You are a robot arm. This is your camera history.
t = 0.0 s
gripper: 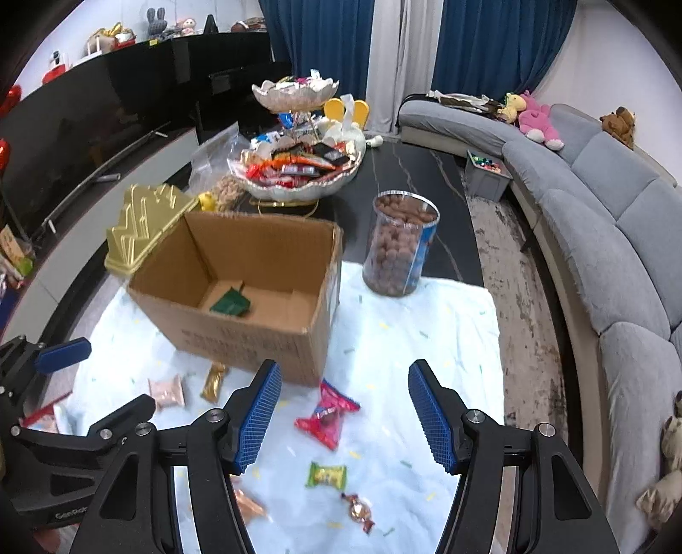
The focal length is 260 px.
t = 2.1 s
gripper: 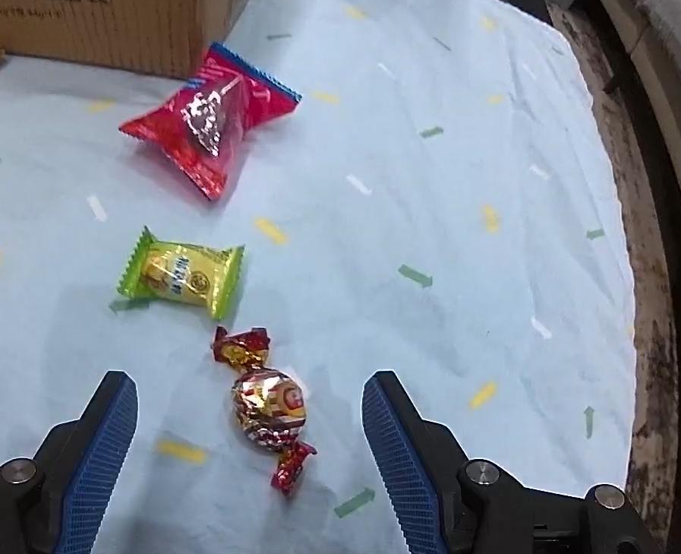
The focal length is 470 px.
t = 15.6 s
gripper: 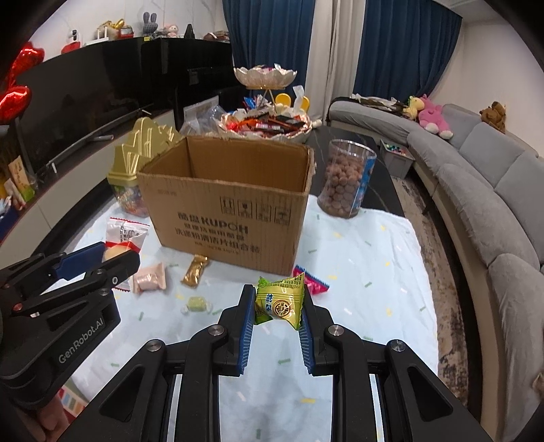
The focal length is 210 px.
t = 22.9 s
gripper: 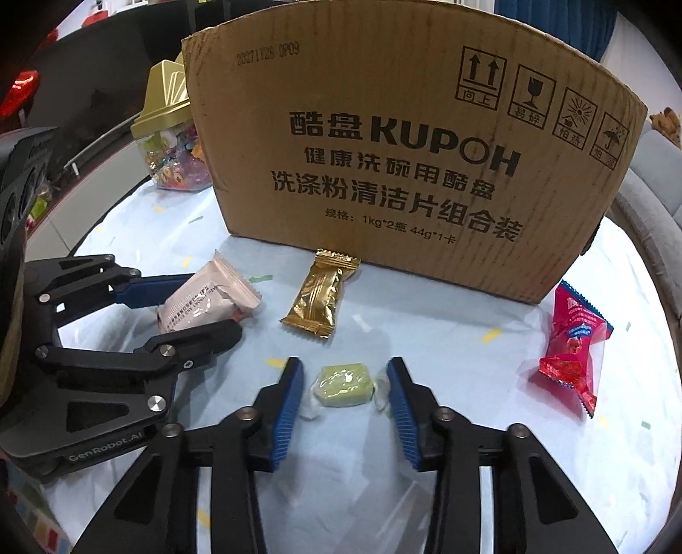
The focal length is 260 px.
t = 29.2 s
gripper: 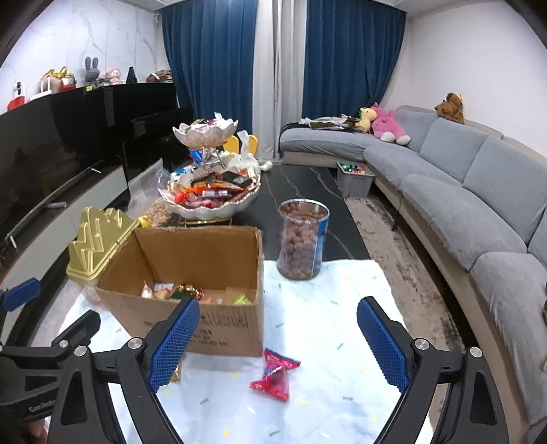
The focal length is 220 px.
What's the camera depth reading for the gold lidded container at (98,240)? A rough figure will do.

337 mm

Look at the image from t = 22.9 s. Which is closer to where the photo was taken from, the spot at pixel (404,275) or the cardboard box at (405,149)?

The cardboard box at (405,149)

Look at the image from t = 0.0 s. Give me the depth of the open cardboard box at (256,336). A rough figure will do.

228 mm

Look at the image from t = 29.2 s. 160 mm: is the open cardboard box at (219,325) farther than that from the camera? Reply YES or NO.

YES

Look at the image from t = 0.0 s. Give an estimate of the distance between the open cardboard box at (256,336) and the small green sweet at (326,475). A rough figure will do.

180 mm

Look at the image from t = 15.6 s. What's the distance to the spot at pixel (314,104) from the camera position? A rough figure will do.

2166 mm

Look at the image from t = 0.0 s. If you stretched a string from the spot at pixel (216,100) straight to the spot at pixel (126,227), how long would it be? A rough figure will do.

1628 mm

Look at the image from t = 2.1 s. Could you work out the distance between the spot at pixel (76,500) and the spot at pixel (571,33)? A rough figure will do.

1661 mm

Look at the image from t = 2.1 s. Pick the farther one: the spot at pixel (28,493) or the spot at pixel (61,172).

The spot at pixel (61,172)

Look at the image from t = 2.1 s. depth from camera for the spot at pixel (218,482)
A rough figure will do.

147 mm

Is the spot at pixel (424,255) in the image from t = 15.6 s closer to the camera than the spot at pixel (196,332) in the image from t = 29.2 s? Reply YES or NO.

NO

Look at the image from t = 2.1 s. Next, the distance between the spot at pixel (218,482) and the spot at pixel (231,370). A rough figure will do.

42 mm

